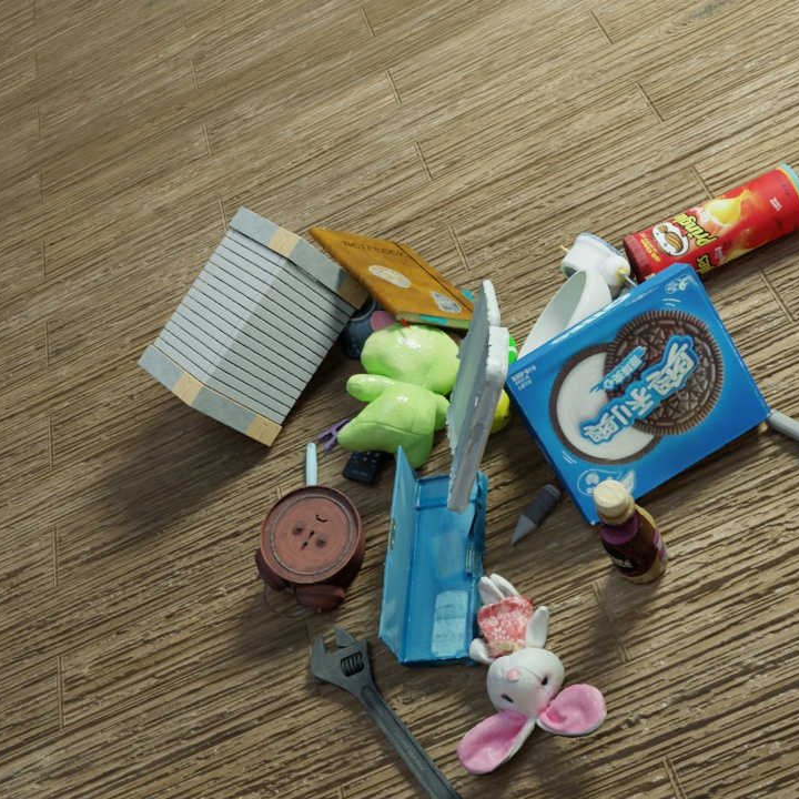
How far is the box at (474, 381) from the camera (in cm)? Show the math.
Endpoints: (494, 286), (451, 511)
Actual size ≈ 25.1 cm
Size in the image = sqrt((494 - 451)^2 + (511 - 286)^2) = 229 px
Focal length ≈ 1020 px
Depth = focal length * actual size / size in the image = 1020 * 25.1 / 229 = 111.8 cm
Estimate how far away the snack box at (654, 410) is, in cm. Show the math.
Endpoints: (541, 450), (730, 337)
Actual size ≈ 24.1 cm
Size in the image = sqrt((730 - 541)^2 + (450 - 337)^2) = 220 px
Depth = focal length * actual size / size in the image = 1020 * 24.1 / 220 = 111.7 cm
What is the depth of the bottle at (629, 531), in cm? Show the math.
Endpoints: (605, 479), (649, 582)
Actual size ≈ 11.4 cm
Size in the image = sqrt((649 - 605)^2 + (582 - 479)^2) = 112 px
Depth = focal length * actual size / size in the image = 1020 * 11.4 / 112 = 103.8 cm
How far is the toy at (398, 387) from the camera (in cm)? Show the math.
Endpoints: (415, 325), (386, 453)
Actual size ≈ 16.1 cm
Size in the image = sqrt((415 - 386)^2 + (453 - 325)^2) = 131 px
Depth = focal length * actual size / size in the image = 1020 * 16.1 / 131 = 125.4 cm
